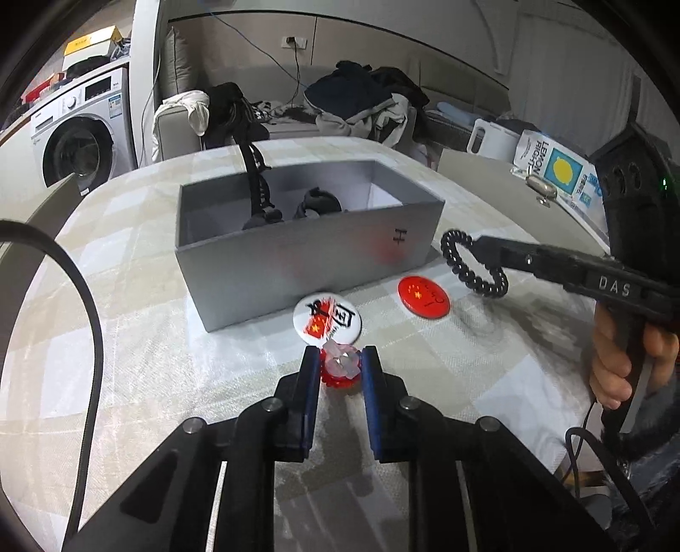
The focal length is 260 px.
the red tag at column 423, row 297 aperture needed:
43mm
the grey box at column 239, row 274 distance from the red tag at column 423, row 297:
127mm
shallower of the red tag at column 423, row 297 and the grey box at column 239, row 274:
the grey box
